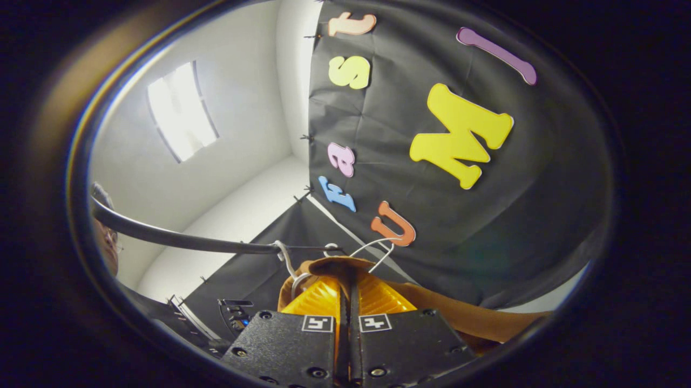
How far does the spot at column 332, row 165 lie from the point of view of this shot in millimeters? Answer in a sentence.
Relative to the camera, the spot at column 332, row 165 sits at a depth of 1096 millimeters.
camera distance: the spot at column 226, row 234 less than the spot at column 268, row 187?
Yes.
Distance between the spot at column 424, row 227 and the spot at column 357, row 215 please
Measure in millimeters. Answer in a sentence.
In the real scene, the spot at column 424, row 227 and the spot at column 357, row 215 are separated by 489 millimeters, point to point.
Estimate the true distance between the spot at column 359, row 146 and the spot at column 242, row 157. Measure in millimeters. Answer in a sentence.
The real-world distance between the spot at column 359, row 146 and the spot at column 242, row 157 is approximately 1839 millimeters.
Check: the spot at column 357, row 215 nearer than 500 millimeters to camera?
No.
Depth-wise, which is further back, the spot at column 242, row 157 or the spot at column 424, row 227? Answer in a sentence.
Given the spot at column 242, row 157 and the spot at column 424, row 227, the farther one from the lens is the spot at column 242, row 157.
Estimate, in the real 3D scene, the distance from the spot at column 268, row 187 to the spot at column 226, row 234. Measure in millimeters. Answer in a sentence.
A string stretched from the spot at column 268, row 187 to the spot at column 226, row 234 would measure 952 millimeters.
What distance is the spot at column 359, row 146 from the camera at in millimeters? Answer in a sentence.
Looking through the camera, the spot at column 359, row 146 is about 825 millimeters away.
